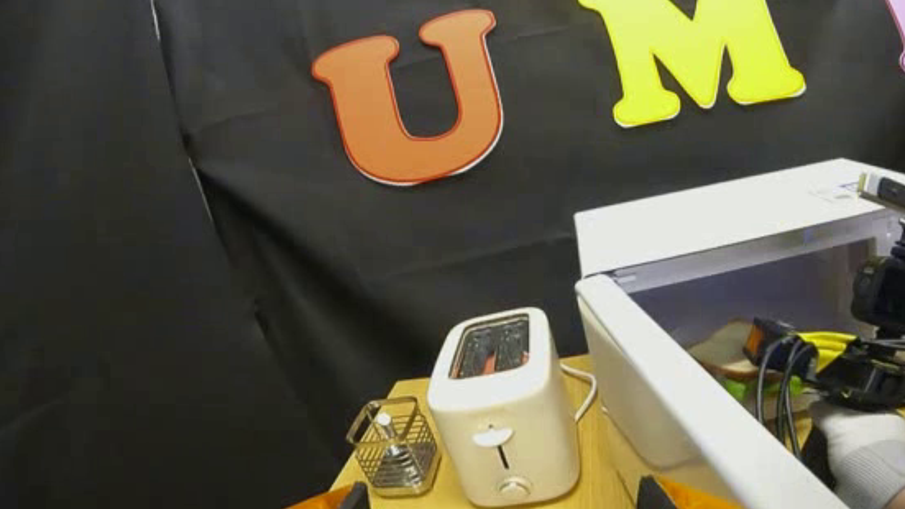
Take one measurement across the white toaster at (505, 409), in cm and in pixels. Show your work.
Real span ≈ 12.1 cm
Endpoints: (438, 426), (566, 395)
Span in the image = √((566 − 438)² + (426 − 395)²) = 132 px
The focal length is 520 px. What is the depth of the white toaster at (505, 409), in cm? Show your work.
Depth = focal length × real span / span in the image = 520 × 12.1 / 132 = 47.7 cm
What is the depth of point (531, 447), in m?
0.457
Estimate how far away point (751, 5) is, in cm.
73.4
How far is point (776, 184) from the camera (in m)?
0.604
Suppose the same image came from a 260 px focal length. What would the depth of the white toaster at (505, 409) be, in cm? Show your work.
Depth = focal length × real span / span in the image = 260 × 12.1 / 132 = 23.8 cm
